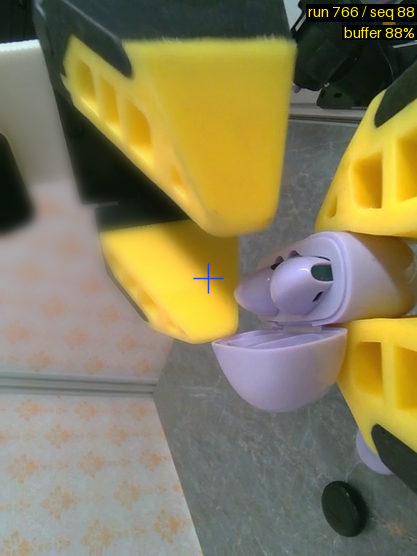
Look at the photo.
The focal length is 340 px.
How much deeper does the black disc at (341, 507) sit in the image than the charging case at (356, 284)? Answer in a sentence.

It's 287 mm farther away.

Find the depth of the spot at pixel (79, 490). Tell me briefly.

Looks like 627 mm.

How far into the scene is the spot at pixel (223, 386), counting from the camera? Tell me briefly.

612 mm from the camera.

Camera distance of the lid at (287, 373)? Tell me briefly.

Looks like 66 mm.

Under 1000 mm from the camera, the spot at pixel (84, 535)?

yes

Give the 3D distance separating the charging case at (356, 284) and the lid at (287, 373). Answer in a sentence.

They're about 22 mm apart.

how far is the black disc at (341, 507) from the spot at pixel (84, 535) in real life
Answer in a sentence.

My estimate is 446 mm.

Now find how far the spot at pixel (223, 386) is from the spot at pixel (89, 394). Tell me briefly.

About 404 mm, straight-line.

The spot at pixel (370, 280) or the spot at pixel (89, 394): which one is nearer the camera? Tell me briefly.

Looks like the spot at pixel (370, 280).

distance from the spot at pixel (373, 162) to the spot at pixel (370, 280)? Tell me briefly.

approx 23 mm

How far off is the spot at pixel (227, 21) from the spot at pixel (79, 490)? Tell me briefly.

Around 751 mm, point to point.

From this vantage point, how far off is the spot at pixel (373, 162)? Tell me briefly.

Roughly 66 mm from the viewpoint.

